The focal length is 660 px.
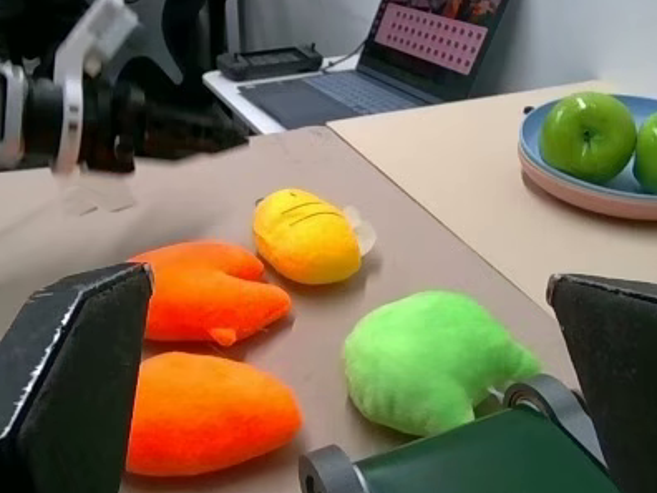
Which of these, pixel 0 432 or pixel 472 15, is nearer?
pixel 0 432

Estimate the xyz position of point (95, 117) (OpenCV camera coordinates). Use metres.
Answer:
(-0.148, -0.082, 0.411)

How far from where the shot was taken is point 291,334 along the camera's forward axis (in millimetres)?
404

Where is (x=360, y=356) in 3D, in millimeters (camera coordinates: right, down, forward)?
(16, 55, 332)

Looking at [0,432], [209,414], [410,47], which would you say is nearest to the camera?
[0,432]

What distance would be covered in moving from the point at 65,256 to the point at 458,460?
34.1 centimetres

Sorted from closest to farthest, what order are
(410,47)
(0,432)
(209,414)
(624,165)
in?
(0,432) → (209,414) → (624,165) → (410,47)

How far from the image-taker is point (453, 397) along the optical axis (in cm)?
31.1

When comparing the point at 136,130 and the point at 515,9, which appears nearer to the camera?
the point at 136,130

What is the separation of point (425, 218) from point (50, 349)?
0.50 meters

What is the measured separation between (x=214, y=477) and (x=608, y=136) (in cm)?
41.1

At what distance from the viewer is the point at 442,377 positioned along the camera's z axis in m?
0.32

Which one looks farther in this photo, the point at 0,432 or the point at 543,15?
the point at 543,15

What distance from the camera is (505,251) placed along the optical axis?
502 mm

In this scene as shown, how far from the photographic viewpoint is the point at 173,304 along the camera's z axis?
0.37 metres

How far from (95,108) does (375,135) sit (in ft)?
1.19

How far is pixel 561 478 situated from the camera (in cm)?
24.5

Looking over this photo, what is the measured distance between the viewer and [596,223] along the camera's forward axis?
539 mm

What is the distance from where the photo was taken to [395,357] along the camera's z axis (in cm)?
32.4

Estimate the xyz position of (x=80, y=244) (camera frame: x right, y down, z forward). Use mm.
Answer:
(-189, -1, 495)

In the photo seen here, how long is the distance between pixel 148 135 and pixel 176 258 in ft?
0.30

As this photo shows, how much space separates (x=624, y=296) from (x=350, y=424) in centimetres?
26.6

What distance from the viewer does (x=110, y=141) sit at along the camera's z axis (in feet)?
1.39
